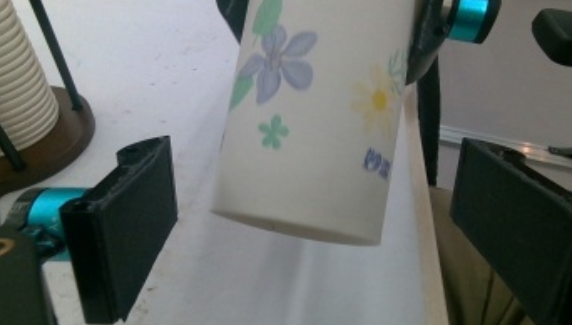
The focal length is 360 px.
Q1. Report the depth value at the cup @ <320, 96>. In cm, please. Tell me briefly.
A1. The cup @ <320, 96> has a depth from the camera of 9.4 centimetres.

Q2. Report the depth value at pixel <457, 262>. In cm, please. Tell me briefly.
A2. Pixel <457, 262> has a depth from the camera of 30.7 centimetres.

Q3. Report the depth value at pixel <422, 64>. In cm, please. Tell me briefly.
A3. Pixel <422, 64> has a depth from the camera of 12.6 centimetres.

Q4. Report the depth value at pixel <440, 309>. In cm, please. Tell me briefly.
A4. Pixel <440, 309> has a depth from the camera of 19.3 centimetres.

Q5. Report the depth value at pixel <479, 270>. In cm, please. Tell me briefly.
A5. Pixel <479, 270> has a depth from the camera of 30.5 centimetres.

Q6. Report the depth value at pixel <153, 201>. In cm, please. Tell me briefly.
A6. Pixel <153, 201> has a depth from the camera of 8.7 centimetres.

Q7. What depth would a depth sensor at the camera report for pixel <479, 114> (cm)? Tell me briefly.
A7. In camera coordinates, pixel <479, 114> has a depth of 124.6 centimetres.

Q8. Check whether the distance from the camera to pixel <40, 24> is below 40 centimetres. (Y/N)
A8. Y.

